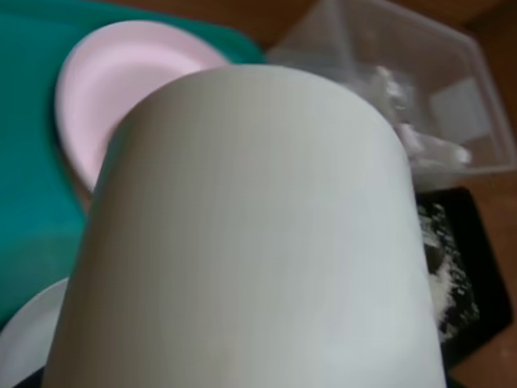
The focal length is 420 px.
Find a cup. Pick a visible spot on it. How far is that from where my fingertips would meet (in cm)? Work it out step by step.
Where the fingertips would meet: at (238, 365), depth: about 9.5 cm
Cup: at (255, 268), depth: about 6.1 cm
Ahead = object depth - fingertip depth = 6.1 - 9.5 = -3.4 cm
Right of the fingertips: about 0.3 cm
Down from the fingertips: about -2.6 cm
Total distance = sqrt(ahead^2 + right^2 + down^2) = sqrt((-3.4)^2 + 0.3^2 + (-2.6)^2) = 4.3 cm
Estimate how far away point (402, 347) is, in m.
0.06
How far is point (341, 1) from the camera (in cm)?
38.8
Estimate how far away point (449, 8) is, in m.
0.80
